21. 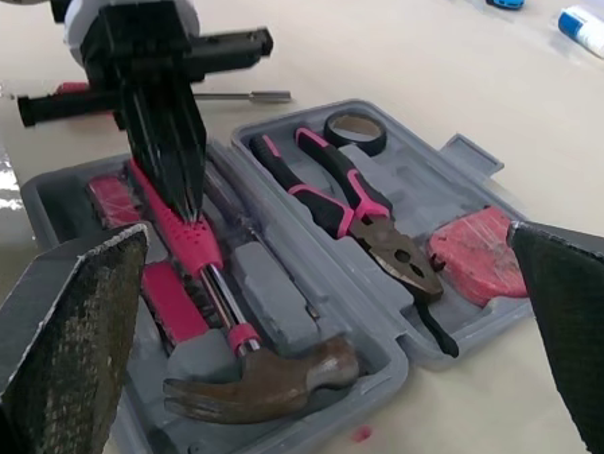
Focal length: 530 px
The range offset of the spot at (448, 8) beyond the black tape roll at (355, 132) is 27.6 centimeters.
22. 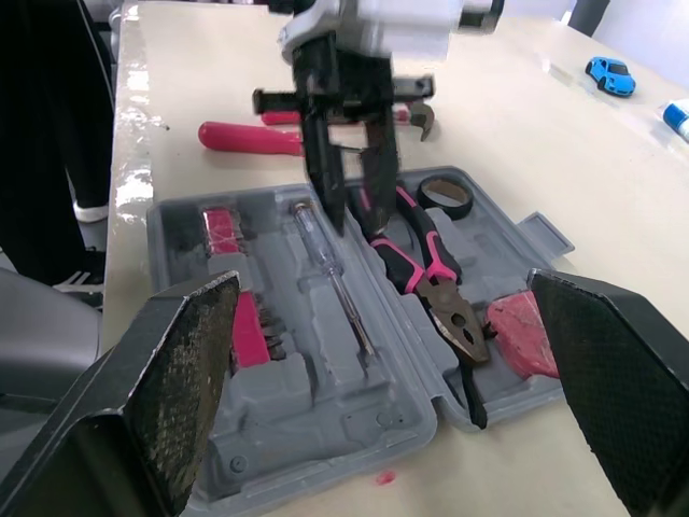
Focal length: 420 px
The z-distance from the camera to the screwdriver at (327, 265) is 26.6 centimeters.
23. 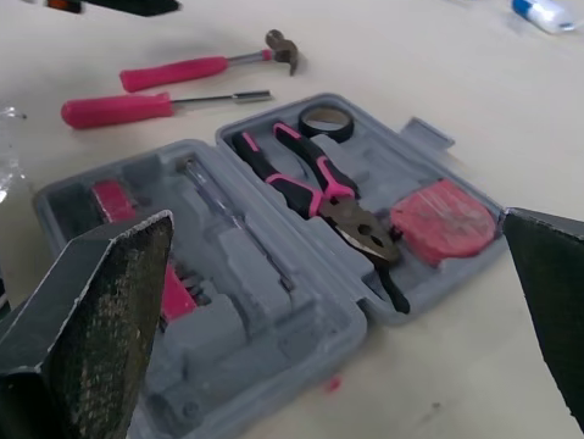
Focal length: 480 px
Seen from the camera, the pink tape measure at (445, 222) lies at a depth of 29.3 centimeters.
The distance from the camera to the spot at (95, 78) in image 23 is 44.6 centimeters.
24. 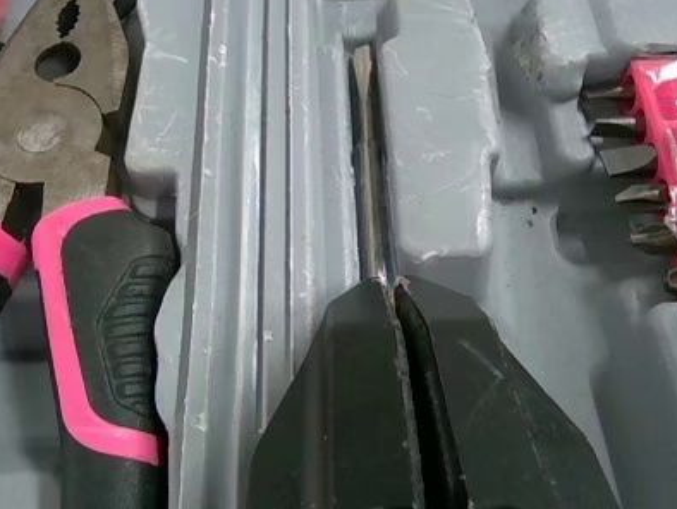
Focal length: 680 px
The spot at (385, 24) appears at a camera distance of 13.5 centimeters.
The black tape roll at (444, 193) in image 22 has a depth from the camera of 33.8 centimeters.
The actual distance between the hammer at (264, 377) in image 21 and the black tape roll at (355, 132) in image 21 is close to 20.7 centimeters.
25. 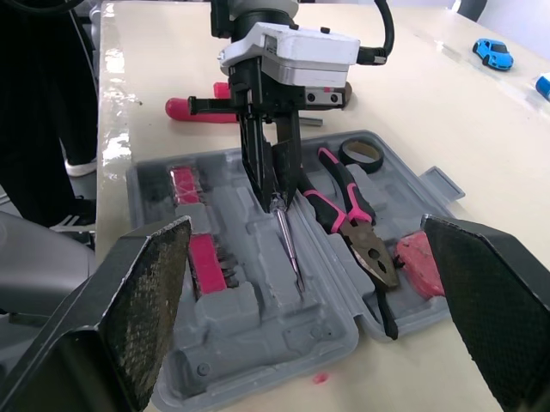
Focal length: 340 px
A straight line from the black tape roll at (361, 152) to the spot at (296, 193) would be 10.5 centimeters long.
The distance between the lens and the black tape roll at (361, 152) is 33.8 centimeters.
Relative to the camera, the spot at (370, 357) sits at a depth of 20.2 centimeters.
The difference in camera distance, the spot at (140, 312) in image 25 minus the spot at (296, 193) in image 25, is -20.8 centimeters.
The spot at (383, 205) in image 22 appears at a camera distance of 24.8 centimeters.
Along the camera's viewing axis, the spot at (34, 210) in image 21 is 26.1 centimeters out.
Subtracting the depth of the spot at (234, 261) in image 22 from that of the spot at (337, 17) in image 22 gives -6.4 centimeters.
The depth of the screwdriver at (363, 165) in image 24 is 12.1 centimeters.
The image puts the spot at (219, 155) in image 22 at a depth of 36.1 centimeters.
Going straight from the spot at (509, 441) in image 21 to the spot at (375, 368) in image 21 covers 6.0 centimeters.
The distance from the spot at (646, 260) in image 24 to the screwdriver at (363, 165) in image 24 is 5.2 centimeters.
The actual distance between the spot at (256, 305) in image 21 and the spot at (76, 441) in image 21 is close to 18.0 centimeters.
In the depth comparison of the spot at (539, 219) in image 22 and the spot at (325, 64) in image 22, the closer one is the spot at (325, 64) in image 22.
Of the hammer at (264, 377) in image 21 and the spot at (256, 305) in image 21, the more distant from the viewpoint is the spot at (256, 305) in image 21.
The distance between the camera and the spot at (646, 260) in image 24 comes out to 11.8 centimeters.
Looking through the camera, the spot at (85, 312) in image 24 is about 10.2 centimeters away.
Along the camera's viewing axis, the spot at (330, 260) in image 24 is 10.9 centimeters out.
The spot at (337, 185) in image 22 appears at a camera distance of 23.5 centimeters.
